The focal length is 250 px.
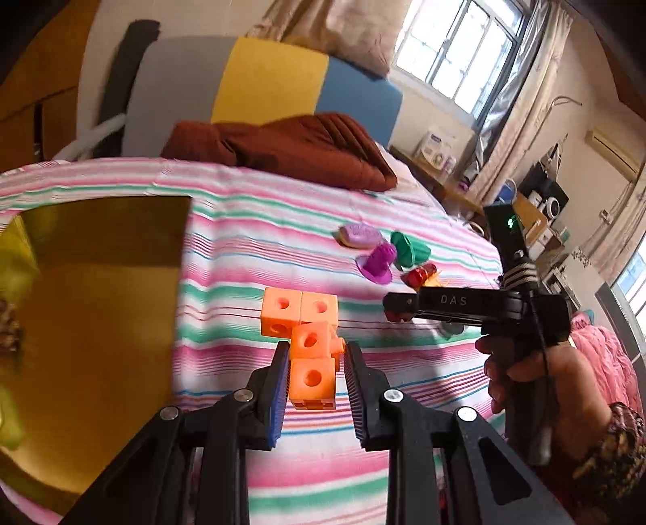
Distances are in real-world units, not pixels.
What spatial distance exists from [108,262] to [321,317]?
0.228 m

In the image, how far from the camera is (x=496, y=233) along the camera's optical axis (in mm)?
153

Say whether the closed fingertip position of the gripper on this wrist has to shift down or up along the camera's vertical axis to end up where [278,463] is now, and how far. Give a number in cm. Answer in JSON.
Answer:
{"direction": "down", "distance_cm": 8.5}

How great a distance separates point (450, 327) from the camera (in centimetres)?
28.3

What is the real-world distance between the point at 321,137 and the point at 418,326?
1.694ft

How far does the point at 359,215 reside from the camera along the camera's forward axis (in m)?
0.434

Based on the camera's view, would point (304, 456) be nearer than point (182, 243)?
Yes

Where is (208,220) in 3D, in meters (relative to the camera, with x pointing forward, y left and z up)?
(0.288, 0.138, 0.078)

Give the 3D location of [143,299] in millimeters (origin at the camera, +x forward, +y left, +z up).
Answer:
(181, 153, -15)

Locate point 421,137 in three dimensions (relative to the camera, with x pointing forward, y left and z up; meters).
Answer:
(1.209, -0.622, 0.863)

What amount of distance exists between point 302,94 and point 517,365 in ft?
3.257

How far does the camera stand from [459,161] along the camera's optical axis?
1373 millimetres

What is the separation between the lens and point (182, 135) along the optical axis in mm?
347

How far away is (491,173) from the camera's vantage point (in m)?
1.253

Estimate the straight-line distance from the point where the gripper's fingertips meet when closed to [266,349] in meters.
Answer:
0.076

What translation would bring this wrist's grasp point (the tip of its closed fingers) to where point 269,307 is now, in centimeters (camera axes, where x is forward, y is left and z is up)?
(-0.6, 2.4, 2.2)

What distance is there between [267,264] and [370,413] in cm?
21.2

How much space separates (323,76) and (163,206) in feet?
2.909

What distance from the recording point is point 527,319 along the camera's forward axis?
0.120 meters

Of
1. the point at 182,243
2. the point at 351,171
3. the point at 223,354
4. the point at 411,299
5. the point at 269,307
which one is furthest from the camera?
the point at 351,171

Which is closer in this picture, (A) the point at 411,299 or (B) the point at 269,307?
(B) the point at 269,307

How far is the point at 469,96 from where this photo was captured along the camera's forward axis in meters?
1.099

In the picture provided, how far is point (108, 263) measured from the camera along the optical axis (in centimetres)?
18.6

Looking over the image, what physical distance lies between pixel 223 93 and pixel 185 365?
0.920 m

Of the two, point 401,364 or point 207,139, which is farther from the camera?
point 207,139

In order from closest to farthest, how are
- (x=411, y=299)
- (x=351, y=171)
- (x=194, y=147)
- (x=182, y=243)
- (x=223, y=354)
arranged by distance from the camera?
1. (x=223, y=354)
2. (x=411, y=299)
3. (x=182, y=243)
4. (x=194, y=147)
5. (x=351, y=171)

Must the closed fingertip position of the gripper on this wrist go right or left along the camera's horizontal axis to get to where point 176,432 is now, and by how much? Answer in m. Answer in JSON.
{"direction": "left", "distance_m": 0.042}
